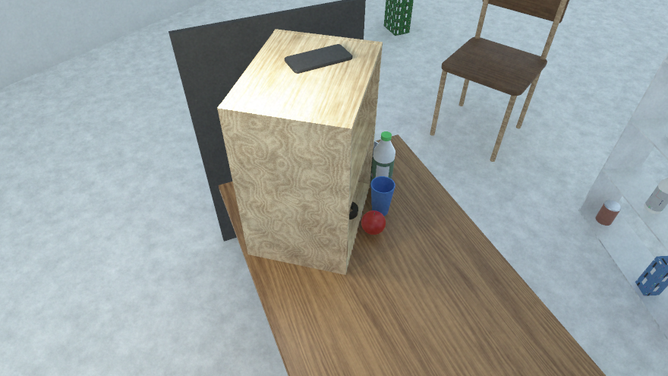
how much behind the phone located at x=318, y=58 is the bottle located at x=383, y=157

0.3 meters

Looking at this photo, what's the depth of the cup located at x=382, y=197?

1.3 meters

Estimate depth: point x=366, y=87.

1.0 meters

Next: depth of point x=104, y=251 minus depth of point x=351, y=193.

1.0 meters

Order point x=393, y=269 and point x=147, y=327 by distance to the camera: which is closest?

point x=393, y=269

Quick one: point x=259, y=242 nearer the lens than point x=180, y=152? True or false?

true

